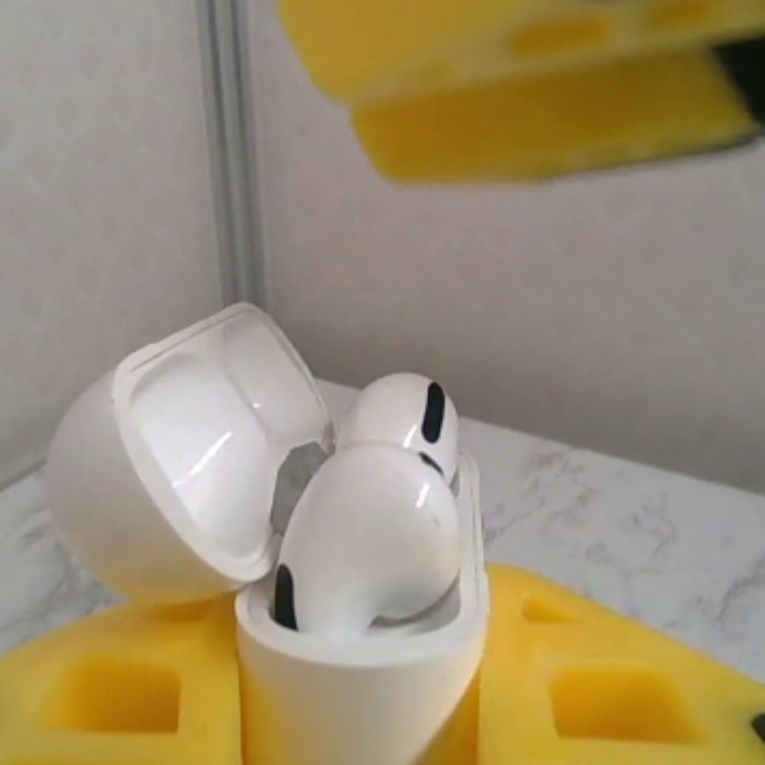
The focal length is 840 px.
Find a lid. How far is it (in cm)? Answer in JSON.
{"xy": [188, 458], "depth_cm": 7.1}
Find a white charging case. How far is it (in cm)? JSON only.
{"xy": [359, 705], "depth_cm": 6.3}
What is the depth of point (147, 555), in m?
0.066
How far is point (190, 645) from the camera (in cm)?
7.0
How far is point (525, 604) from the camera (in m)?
0.079
